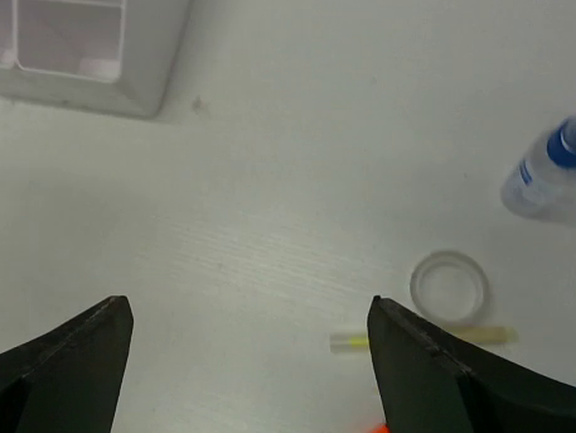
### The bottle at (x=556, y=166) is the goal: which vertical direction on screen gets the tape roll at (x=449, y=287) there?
up

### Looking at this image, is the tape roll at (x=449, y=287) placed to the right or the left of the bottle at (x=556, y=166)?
left

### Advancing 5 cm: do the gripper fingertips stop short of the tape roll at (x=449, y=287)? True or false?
True

